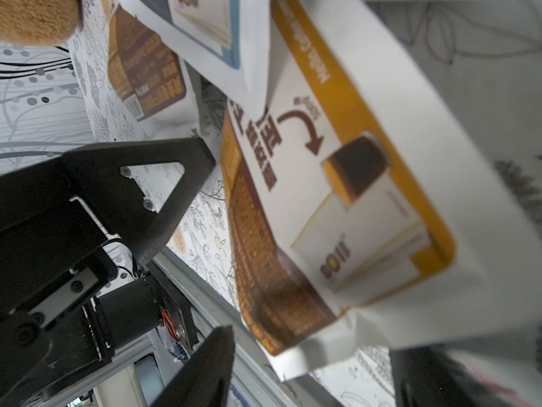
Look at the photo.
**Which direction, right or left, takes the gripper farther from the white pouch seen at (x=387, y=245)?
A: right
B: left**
B

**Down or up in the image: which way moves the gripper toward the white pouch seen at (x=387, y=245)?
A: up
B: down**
A

